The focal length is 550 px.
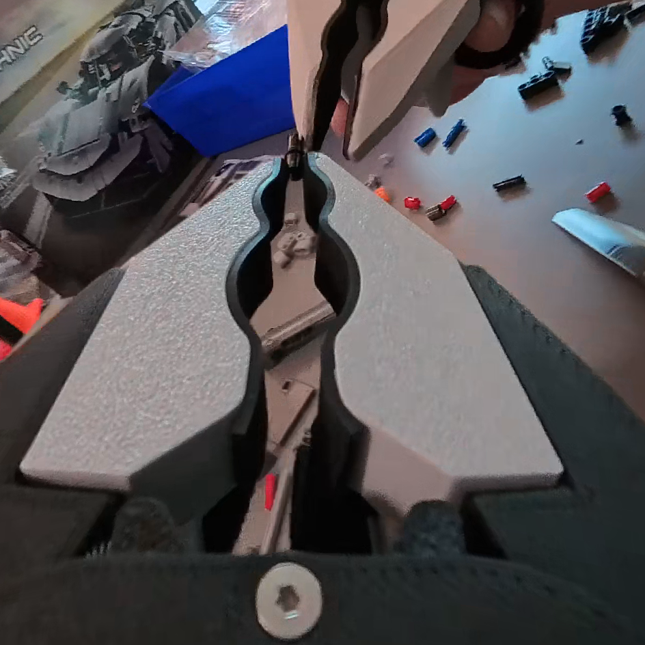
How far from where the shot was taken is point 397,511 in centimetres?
7.6

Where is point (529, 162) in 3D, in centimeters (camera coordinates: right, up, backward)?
(11.6, 9.2, -30.3)

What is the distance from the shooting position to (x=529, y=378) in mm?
79

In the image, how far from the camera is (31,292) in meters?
3.639

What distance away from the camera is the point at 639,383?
0.202 m

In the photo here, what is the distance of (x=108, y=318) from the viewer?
0.085 metres

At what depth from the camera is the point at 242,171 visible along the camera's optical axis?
0.557m

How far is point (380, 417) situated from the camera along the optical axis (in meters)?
0.074

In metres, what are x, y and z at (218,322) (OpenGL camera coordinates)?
(-0.016, 0.001, -0.085)

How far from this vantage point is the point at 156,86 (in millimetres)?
635

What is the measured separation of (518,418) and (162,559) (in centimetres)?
4.5

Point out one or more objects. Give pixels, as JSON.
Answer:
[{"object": "small black pin", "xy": [295, 147]}]
